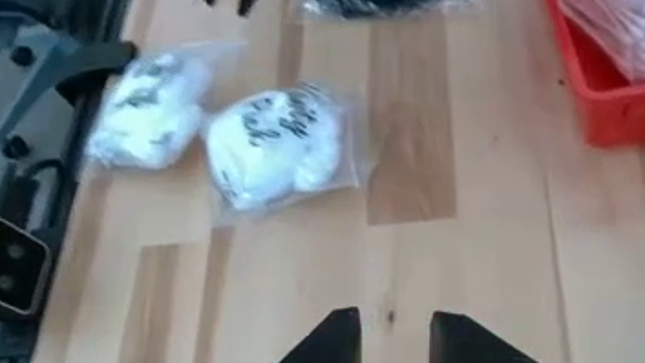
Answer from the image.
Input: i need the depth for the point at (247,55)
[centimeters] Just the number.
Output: 39
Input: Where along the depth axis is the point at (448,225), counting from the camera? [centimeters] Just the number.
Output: 29
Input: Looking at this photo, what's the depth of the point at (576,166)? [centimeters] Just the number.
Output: 29
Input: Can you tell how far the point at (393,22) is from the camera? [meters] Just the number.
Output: 0.37
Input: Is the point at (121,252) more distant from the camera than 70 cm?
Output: no
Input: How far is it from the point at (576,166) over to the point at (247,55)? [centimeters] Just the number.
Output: 22
